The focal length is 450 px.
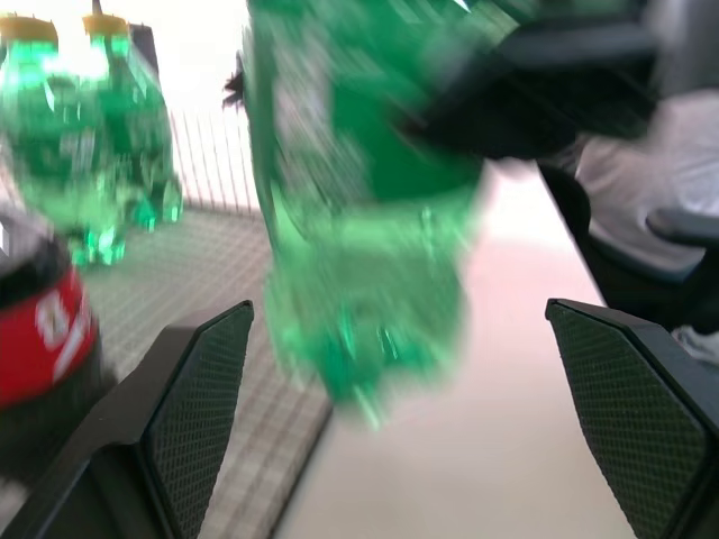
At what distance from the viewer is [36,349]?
0.15 m

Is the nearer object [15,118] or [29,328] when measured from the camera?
[29,328]

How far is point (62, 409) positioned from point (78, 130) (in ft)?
0.60

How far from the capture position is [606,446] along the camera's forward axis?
0.08 m

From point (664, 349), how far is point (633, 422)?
0.01m

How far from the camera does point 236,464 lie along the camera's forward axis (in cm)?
20.7

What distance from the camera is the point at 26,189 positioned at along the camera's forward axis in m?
0.27

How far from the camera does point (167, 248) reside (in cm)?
35.2

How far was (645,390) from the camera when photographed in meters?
0.07

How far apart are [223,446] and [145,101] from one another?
32.0 cm

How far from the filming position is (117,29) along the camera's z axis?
305 mm

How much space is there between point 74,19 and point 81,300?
227mm

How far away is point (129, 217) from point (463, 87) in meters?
0.34

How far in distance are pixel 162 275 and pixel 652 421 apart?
0.32 m

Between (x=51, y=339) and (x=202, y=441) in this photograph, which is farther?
(x=51, y=339)

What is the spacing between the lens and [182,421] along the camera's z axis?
0.216 ft

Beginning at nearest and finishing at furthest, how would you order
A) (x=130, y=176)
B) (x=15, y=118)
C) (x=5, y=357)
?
(x=5, y=357)
(x=15, y=118)
(x=130, y=176)

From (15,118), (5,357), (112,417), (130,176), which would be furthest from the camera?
(130,176)

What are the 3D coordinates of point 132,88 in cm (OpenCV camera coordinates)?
(-16.3, -13.2, 31.5)

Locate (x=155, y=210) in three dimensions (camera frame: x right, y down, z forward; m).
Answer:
(-0.169, -0.050, 0.367)

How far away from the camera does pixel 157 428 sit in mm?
59

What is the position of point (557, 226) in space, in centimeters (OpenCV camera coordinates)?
(22.0, -4.9, 48.6)

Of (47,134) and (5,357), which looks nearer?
(5,357)
